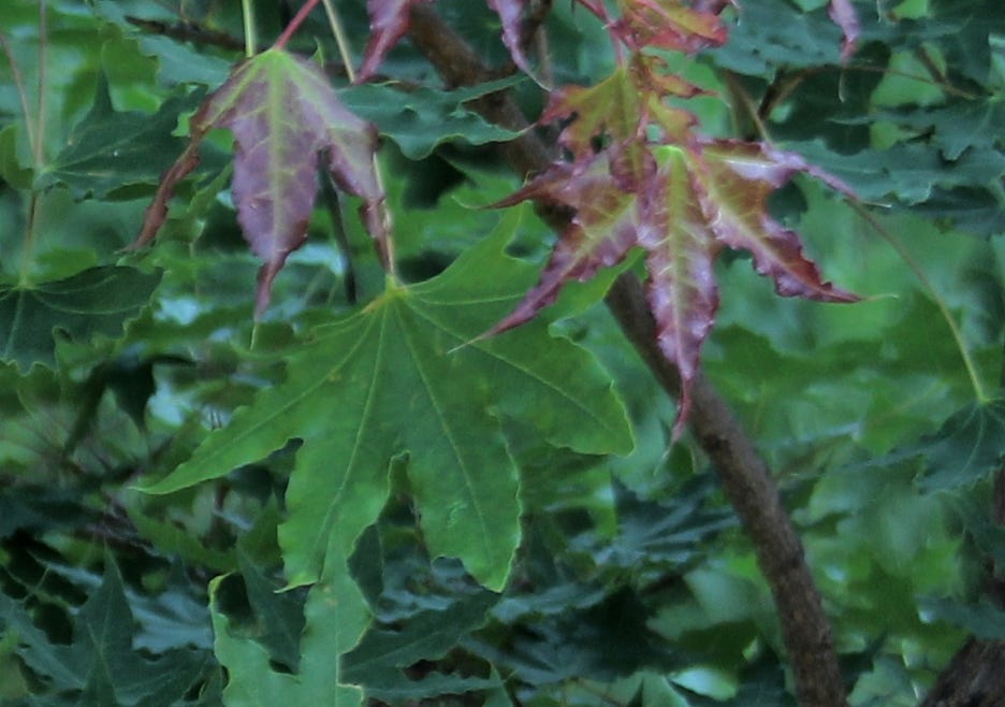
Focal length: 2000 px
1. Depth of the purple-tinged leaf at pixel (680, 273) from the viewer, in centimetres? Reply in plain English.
The camera sees the purple-tinged leaf at pixel (680, 273) at a depth of 48.7cm.
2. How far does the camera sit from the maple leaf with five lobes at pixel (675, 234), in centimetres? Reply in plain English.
Along the camera's viewing axis, the maple leaf with five lobes at pixel (675, 234) is 49.1cm out.
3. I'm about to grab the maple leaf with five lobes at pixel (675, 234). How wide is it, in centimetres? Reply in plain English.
To grasp the maple leaf with five lobes at pixel (675, 234), the gripper must open about 8.7cm.
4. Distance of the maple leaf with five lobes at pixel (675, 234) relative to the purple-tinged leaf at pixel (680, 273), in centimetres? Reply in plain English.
The Euclidean distance from the purple-tinged leaf at pixel (680, 273) to the maple leaf with five lobes at pixel (675, 234) measures 1.1cm.
